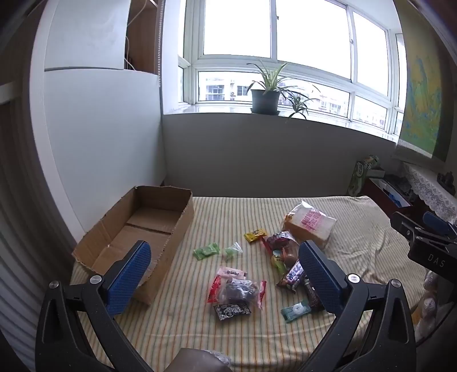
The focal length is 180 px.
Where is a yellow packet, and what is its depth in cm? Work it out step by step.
Position in the image: (251, 237)
Endpoints: (245, 238), (265, 230)
Size in the image = sqrt((265 - 245)^2 + (238 - 230)^2) = 22 px
Physical size: about 4.6 cm
Depth = focal length * physical size / size in the image = 180 * 4.6 / 22 = 37.6 cm
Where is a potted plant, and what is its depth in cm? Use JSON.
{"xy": [265, 98], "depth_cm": 71.0}
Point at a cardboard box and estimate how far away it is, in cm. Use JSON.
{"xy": [157, 216], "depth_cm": 39.7}
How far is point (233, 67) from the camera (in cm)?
120.8
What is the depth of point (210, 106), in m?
1.29
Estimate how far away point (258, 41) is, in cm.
109.6
